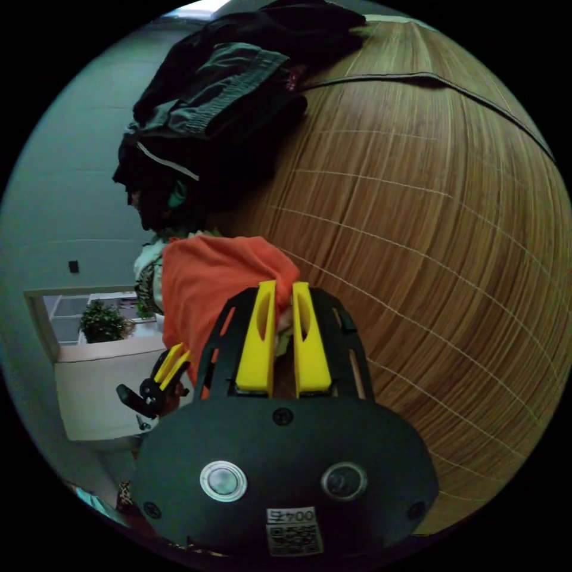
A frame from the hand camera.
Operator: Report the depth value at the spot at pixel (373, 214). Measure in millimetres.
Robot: Maybe 196 millimetres.
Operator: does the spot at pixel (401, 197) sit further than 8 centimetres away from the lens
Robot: yep
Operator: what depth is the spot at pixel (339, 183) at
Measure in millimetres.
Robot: The depth is 223 millimetres.
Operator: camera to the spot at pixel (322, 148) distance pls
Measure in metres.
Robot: 0.23 metres from the camera.
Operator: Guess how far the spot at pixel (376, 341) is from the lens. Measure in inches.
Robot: I'd say 8 inches.
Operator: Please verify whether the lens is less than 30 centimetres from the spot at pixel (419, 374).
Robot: yep
